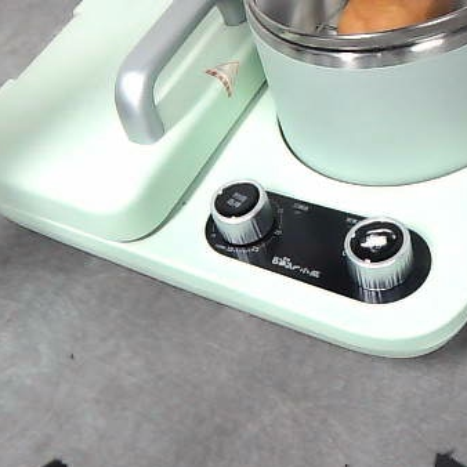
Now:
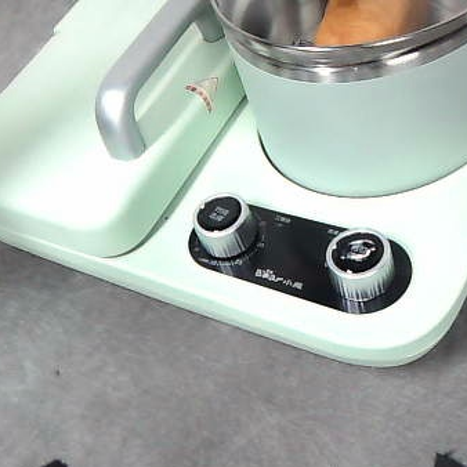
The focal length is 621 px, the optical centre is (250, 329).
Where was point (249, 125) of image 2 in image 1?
[269, 111]
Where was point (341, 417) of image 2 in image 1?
[355, 408]
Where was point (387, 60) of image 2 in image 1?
[411, 46]
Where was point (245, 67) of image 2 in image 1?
[266, 51]
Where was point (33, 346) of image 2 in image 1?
[48, 329]
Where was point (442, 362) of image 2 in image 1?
[459, 354]
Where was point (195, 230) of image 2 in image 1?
[212, 215]
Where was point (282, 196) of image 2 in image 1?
[301, 184]
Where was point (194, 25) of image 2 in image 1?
[215, 8]
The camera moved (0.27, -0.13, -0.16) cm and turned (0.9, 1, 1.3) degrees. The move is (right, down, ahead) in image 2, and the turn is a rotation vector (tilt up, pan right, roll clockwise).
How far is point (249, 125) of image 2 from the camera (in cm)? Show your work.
In image 1: (269, 111)
Lens distortion: small
Corrected for the turn = (269, 111) rotated by (-0.9, -1, -1.3) degrees = (253, 122)
Shift in x = 253 - 249 = 4 px, too small to triangulate
Depth ~ 41.1 cm
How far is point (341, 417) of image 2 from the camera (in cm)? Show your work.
In image 1: (355, 408)
Lens distortion: small
Corrected for the turn = (355, 408) rotated by (-0.9, -1, -1.3) degrees = (346, 415)
Shift in x = 346 - 341 = 5 px, too small to triangulate
Depth ~ 35.1 cm
